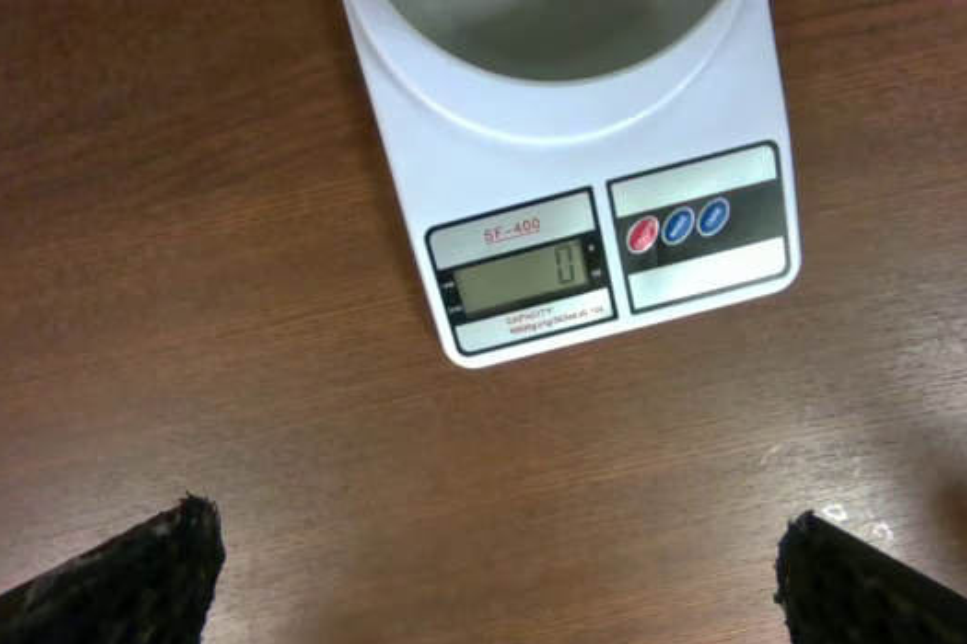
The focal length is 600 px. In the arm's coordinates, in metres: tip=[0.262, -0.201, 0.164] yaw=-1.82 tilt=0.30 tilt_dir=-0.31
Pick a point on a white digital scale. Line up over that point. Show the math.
White digital scale: at (581, 113)
Going straight down, the gripper lands at: (502, 355)
Offset right in the picture ≈ 0.029 m
Offset up in the picture ≈ 0.094 m
Picture right, in the arm's axes = (cos(yaw), sin(yaw)) = (cos(-1.82), sin(-1.82)) = (-0.247, -0.969)
Picture up, in the arm's axes = (-sin(yaw), cos(yaw)) = (0.969, -0.247)
Move = offset right · picture right + offset up · picture up = 0.029 · (-0.247, -0.969) + 0.094 · (0.969, -0.247) = (0.084, -0.051) m
New position = tip + move = (0.262, -0.201) + (0.084, -0.051) = (0.346, -0.252) m
Distance to move = √(0.084² + (-0.051)²) = 0.098 m
Already lined up (within 0.02 m)? 0.098 ≥ 0.02, so no
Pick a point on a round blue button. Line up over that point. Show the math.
Round blue button: at (717, 210)
Going straight down, the gripper lands at: (502, 355)
Offset right in the picture ≈ 0.086 m
Offset up in the picture ≈ 0.060 m
Picture right, in the arm's axes = (cos(yaw), sin(yaw)) = (cos(-1.82), sin(-1.82)) = (-0.247, -0.969)
Picture up, in the arm's axes = (-sin(yaw), cos(yaw)) = (0.969, -0.247)
Move = offset right · picture right + offset up · picture up = 0.086 · (-0.247, -0.969) + 0.060 · (0.969, -0.247) = (0.037, -0.098) m
New position = tip + move = (0.262, -0.201) + (0.037, -0.098) = (0.299, -0.299) m
Distance to move = √(0.037² + (-0.098)²) = 0.105 m
Already lined up (within 0.02 m)? 0.105 ≥ 0.02, so no
